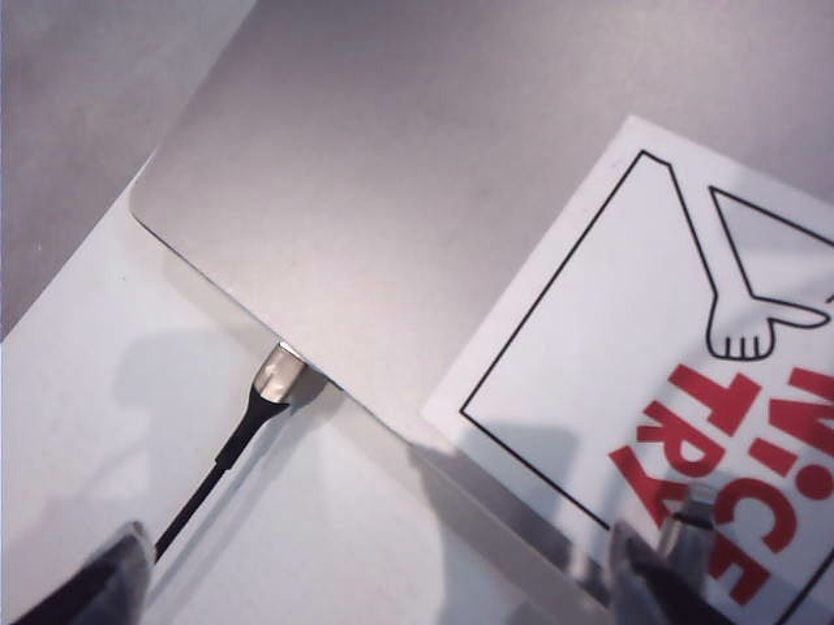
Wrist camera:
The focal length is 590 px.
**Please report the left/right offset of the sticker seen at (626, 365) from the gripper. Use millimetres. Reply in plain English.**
Centering the tool tip on the sticker seen at (626, 365) calls for a sideways translation of 54 millimetres right.

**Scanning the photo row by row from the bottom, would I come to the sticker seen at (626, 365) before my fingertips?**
No.

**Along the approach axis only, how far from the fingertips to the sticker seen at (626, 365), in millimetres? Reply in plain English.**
Along where the gripper points, the separation between its tips and the sticker seen at (626, 365) is 48 millimetres.

